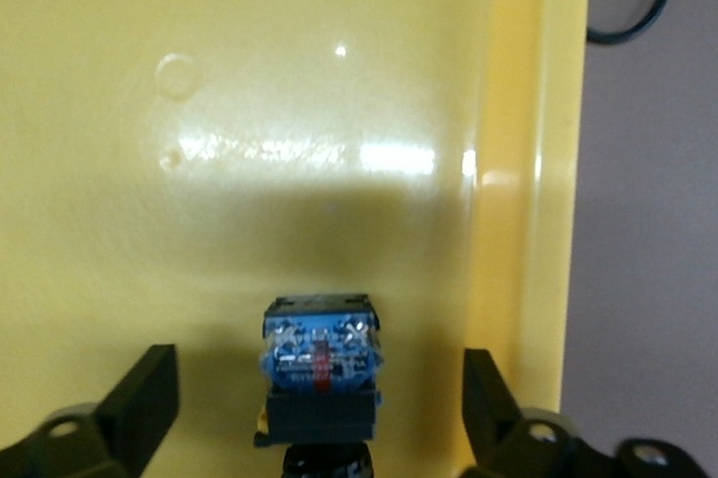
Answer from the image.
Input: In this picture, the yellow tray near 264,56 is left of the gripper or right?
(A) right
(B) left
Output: B
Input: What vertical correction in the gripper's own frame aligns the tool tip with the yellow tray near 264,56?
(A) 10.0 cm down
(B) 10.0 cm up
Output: B
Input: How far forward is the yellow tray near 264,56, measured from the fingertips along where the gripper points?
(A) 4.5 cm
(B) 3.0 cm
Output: B
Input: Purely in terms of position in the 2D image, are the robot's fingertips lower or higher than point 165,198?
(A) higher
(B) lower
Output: B
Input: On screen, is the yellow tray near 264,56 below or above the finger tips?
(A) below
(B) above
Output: B
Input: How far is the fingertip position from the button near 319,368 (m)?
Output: 0.010 m
